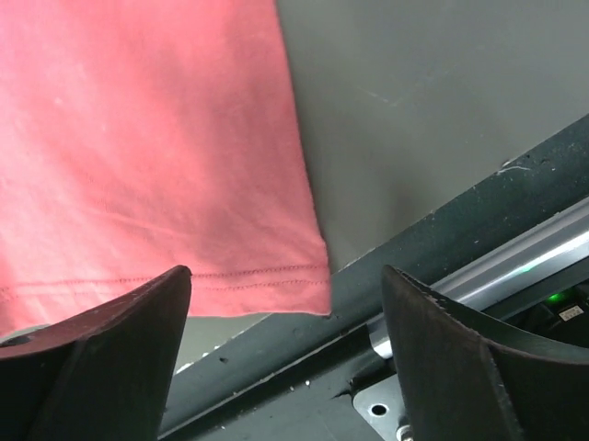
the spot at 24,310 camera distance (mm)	179
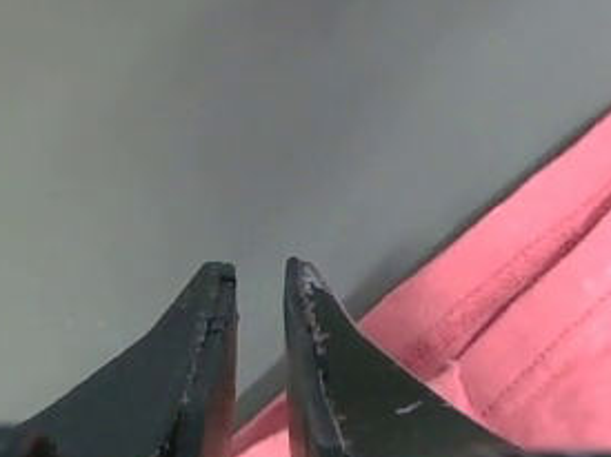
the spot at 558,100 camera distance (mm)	206
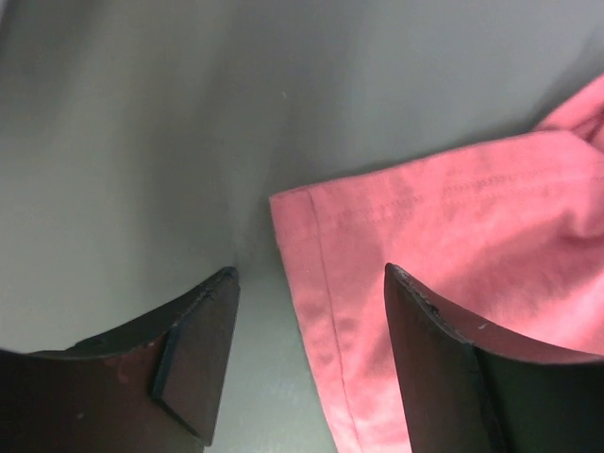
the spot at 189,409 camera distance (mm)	91
